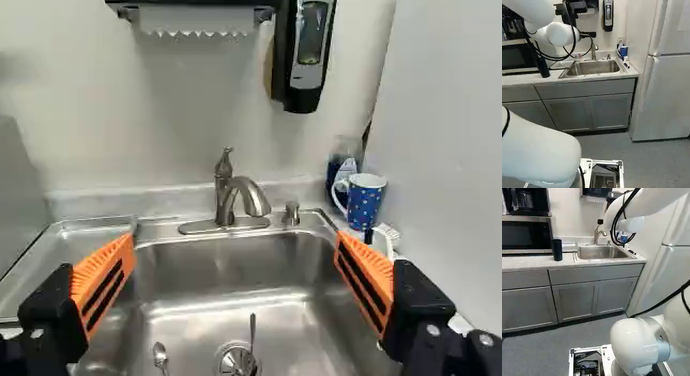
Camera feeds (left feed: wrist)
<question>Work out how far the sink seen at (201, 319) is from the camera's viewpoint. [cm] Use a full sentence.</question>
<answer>The distance from the camera to the sink seen at (201, 319) is 69.4 cm.</answer>
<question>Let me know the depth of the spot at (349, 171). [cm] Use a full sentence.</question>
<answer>Seen from the camera, the spot at (349, 171) lies at a depth of 73.9 cm.</answer>
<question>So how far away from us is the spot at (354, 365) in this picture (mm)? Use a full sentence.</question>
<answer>In this image, the depth of the spot at (354, 365) is roughly 594 mm.</answer>
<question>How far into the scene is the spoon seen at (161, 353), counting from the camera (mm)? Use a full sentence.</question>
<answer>The camera is separated from the spoon seen at (161, 353) by 605 mm.</answer>
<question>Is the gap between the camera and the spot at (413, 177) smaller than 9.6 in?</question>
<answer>no</answer>
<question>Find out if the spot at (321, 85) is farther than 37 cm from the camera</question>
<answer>yes</answer>
